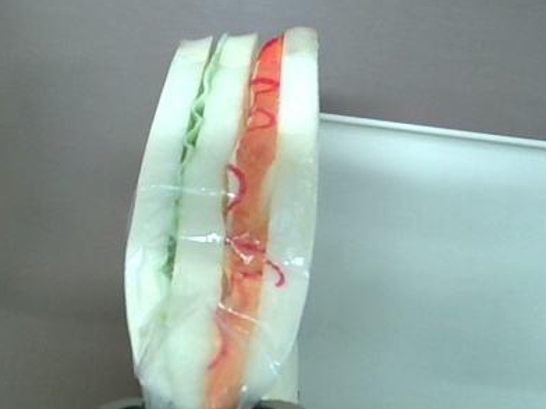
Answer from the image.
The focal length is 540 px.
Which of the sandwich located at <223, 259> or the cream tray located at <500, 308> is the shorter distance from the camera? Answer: The sandwich.
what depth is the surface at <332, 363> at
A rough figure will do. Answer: Roughly 13 inches.
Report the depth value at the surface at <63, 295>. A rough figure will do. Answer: Roughly 13 inches.
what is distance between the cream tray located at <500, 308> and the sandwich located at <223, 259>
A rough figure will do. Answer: Roughly 9 inches.
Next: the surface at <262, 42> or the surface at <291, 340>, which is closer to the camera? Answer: The surface at <291, 340>.
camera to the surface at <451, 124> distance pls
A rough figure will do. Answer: Roughly 12 inches.
